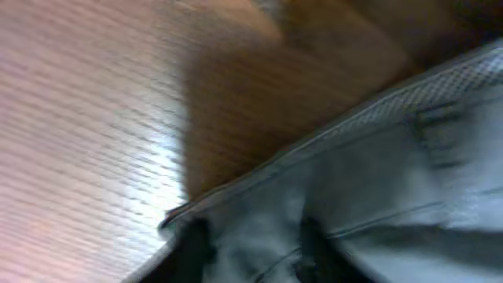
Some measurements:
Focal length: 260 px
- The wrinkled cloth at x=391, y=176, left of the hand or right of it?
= right
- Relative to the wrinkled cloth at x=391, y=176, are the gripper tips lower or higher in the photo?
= lower
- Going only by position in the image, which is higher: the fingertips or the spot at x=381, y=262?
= the fingertips
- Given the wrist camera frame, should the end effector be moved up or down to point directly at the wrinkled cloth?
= up
